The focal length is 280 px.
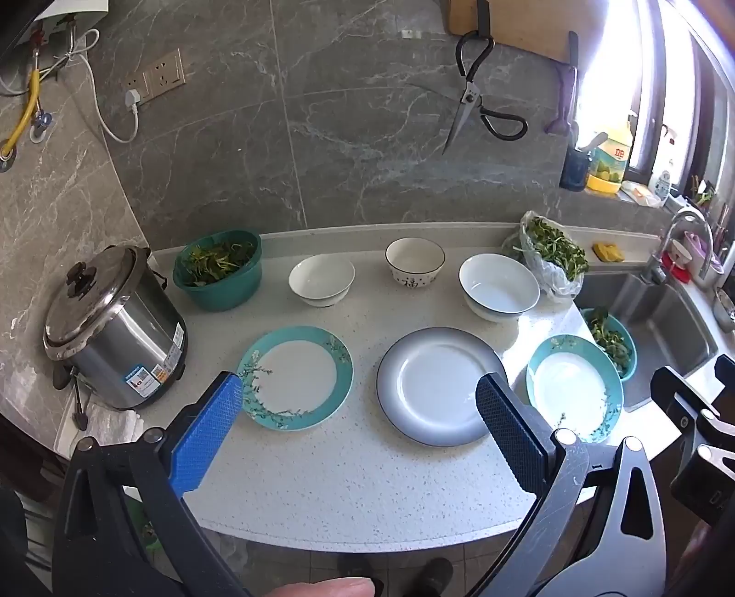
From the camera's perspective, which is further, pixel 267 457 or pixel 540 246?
pixel 540 246

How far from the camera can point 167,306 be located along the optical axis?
39.7 cm

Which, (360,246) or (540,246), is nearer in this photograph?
(540,246)

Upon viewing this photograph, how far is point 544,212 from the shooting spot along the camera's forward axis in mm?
544

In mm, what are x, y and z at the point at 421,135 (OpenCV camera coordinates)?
(114, -291, 447)

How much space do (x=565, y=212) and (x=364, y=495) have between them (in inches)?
28.24

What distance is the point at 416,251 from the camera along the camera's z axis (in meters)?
0.546

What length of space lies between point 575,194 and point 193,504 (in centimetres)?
94.9

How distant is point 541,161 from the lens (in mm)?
457

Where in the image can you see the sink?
[675,321]

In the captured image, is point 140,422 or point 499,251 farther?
point 499,251

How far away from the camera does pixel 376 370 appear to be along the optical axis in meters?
0.409

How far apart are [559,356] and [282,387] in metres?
0.453

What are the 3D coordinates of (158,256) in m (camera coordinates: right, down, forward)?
(-0.533, -0.105, 0.609)

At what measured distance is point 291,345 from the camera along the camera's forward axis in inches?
17.63

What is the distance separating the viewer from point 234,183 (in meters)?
0.507

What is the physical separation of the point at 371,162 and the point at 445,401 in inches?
16.83

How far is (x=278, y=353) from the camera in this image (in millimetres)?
438
